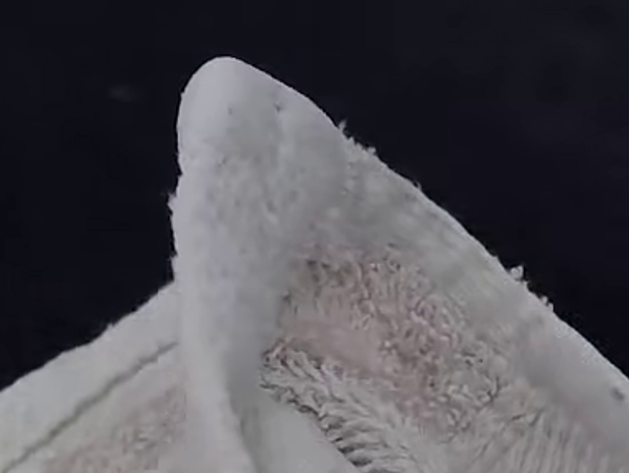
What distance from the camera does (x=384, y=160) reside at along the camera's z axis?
0.643ft

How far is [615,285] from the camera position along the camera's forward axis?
169mm

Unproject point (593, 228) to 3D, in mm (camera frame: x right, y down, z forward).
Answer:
(57, -2, 175)

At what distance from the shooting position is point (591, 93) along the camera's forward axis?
0.615 ft

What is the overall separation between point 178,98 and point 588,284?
110 mm

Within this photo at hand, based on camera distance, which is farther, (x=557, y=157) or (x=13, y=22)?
(x=13, y=22)

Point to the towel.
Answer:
(451,337)

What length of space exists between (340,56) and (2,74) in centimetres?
10.3

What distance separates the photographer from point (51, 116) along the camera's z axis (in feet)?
0.765

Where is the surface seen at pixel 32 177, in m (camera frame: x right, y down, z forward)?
(-0.073, -0.016, 0.226)

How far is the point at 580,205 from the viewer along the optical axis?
0.178 metres

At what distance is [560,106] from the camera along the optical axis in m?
0.189

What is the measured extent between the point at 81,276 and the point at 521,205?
10.2 centimetres

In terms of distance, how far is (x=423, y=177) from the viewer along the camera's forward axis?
0.628 ft

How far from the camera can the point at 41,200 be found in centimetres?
22.2

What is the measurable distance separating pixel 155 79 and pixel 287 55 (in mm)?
35
